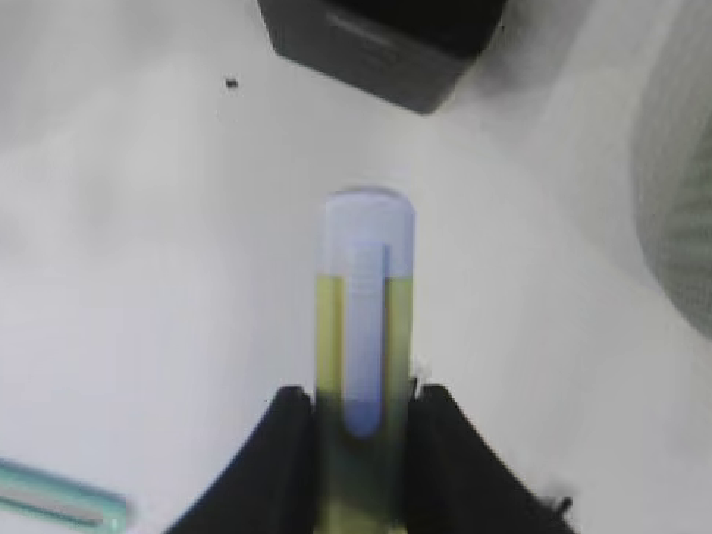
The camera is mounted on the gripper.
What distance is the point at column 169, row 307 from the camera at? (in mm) 304 mm.
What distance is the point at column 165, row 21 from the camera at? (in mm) 301 mm.
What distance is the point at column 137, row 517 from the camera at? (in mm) 308 mm.
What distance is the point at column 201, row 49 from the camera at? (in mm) 301 mm.
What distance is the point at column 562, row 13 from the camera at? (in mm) 302 mm.
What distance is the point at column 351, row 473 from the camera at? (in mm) 107 mm.
